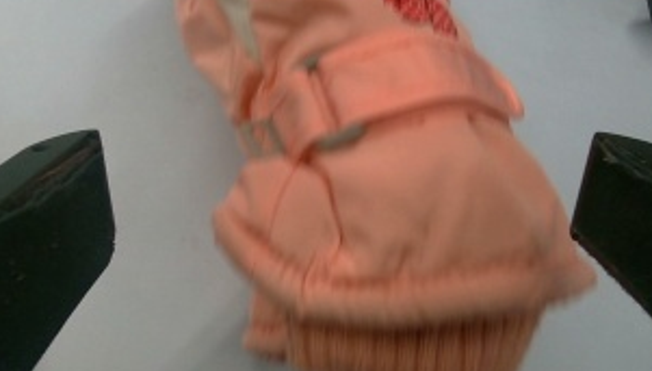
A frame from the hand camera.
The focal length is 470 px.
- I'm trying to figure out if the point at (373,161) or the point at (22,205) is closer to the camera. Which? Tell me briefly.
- the point at (22,205)
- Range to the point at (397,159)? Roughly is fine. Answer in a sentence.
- I'd estimate 110 mm.
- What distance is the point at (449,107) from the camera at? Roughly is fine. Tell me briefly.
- Depth: 114 mm.
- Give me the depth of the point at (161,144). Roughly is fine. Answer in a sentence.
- I'd estimate 205 mm.
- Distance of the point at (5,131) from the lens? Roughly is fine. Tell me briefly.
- Looks like 200 mm.
